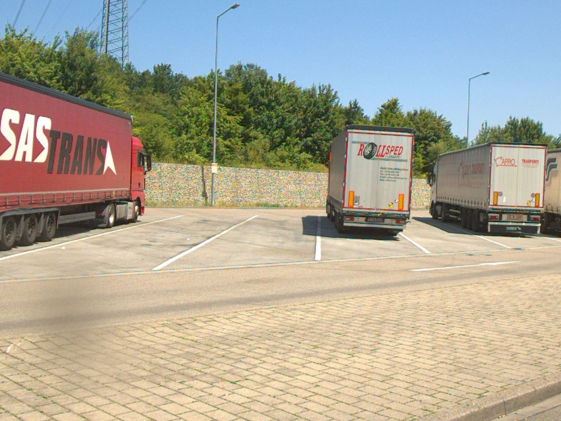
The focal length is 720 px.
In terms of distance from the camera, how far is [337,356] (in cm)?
653

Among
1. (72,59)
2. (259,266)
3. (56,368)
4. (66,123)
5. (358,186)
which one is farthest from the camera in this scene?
(72,59)

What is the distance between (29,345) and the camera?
6790mm

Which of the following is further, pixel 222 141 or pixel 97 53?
pixel 222 141

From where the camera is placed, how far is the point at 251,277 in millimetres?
14305

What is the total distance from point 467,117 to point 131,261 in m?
56.0

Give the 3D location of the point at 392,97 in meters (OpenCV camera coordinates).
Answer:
(10.88, -10.52, 69.50)

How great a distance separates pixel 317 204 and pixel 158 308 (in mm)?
45904

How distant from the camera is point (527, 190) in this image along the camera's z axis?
103 ft

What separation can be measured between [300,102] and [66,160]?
38549 millimetres

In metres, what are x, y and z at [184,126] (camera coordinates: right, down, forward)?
(-6.81, -5.71, 52.07)

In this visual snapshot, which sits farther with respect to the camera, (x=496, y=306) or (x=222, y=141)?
(x=222, y=141)

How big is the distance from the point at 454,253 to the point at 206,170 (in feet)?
95.8

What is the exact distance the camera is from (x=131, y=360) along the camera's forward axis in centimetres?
630

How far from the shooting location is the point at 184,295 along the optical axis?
11329 millimetres

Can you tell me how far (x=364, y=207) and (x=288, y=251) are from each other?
21.0 feet

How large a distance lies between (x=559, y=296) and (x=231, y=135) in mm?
43690

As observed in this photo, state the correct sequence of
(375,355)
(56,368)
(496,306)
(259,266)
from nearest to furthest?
(56,368) → (375,355) → (496,306) → (259,266)

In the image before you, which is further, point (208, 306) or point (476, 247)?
point (476, 247)

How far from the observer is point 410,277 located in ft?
46.7

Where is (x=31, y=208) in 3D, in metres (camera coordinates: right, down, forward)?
(-6.46, -0.06, 19.27)

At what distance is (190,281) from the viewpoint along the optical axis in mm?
13551

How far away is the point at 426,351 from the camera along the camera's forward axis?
6847 millimetres
